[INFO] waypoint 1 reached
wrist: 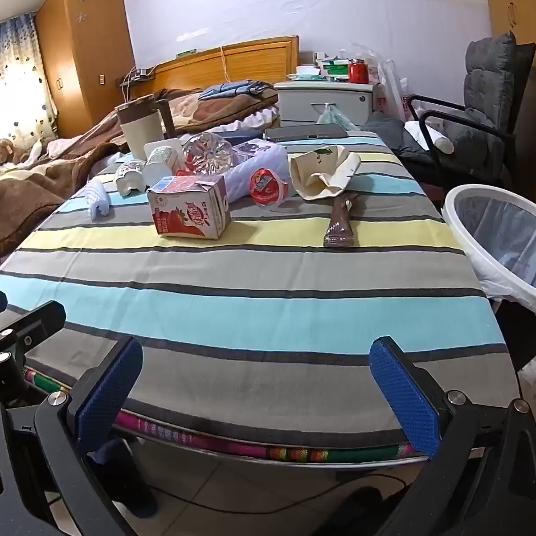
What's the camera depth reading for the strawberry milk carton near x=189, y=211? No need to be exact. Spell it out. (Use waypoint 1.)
Twenty-four centimetres
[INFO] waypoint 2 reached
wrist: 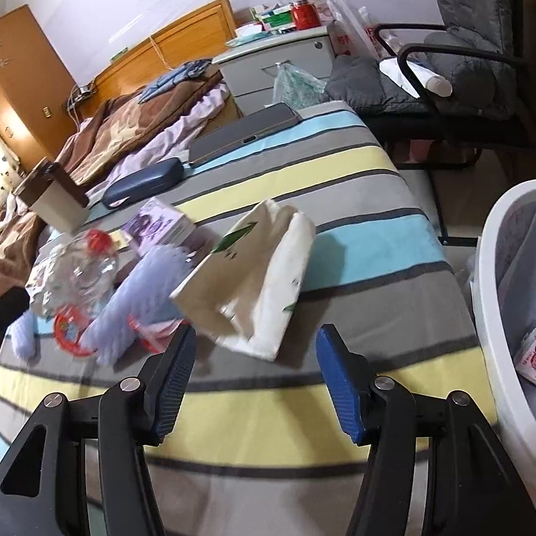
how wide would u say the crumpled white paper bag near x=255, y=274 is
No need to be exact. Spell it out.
Six centimetres
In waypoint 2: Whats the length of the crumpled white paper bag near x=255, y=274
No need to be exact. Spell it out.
Ten centimetres
